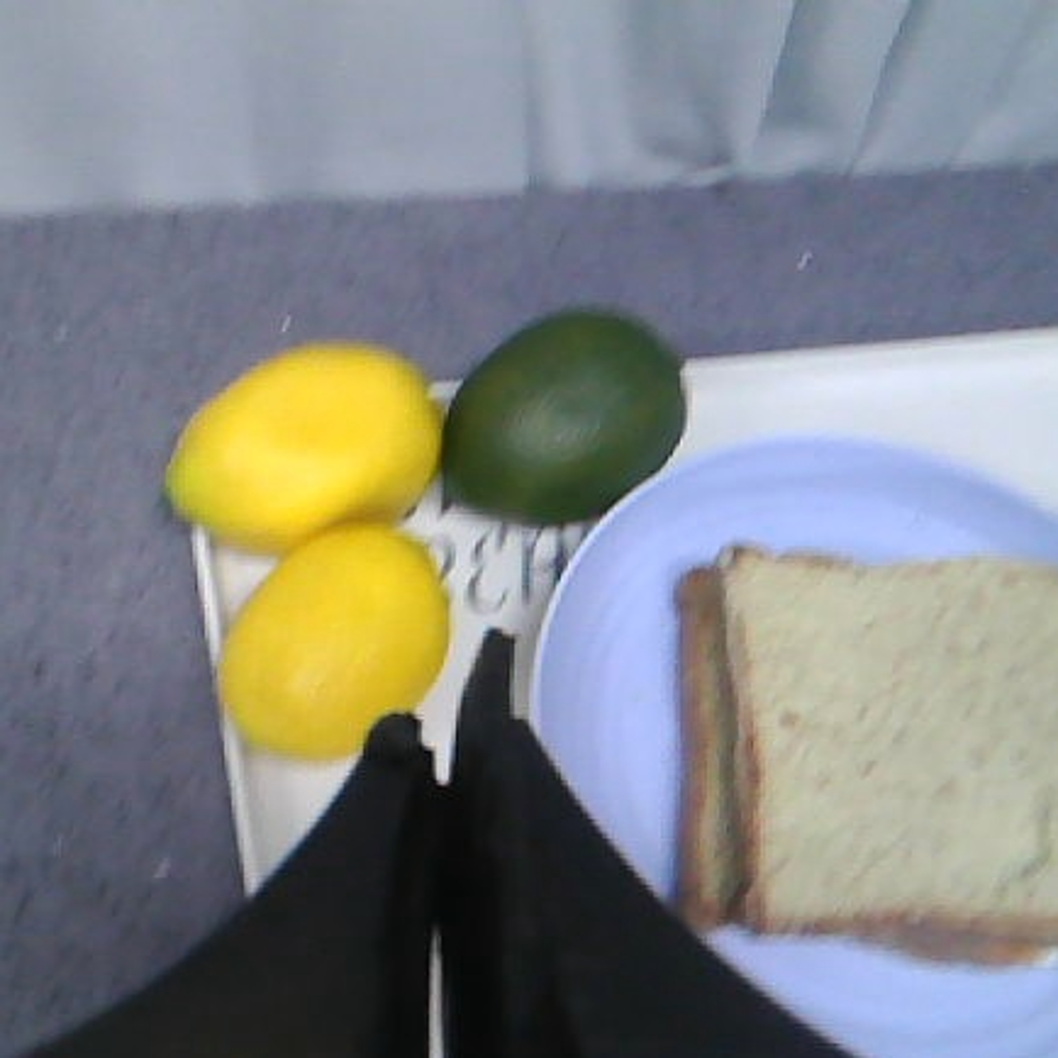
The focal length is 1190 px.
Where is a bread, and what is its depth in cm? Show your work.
Location: (981, 761)
Endpoints: (955, 958), (967, 558)
Span in the image = √((967 - 955)² + (958 - 558)²) = 400 px
Actual span ≈ 11.2 cm
Distance from the camera = focal length × actual span / span in the image = 1190 × 11.2 / 400 = 33.3 cm
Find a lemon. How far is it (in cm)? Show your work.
Location: (325, 437)
Endpoints: (167, 485), (434, 406)
Span in the image = √((434 - 167)² + (485 - 406)²) = 278 px
Actual span ≈ 8.3 cm
Distance from the camera = focal length × actual span / span in the image = 1190 × 8.3 / 278 = 35.5 cm
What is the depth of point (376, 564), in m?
0.333
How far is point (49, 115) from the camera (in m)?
0.412
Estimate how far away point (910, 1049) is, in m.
0.343
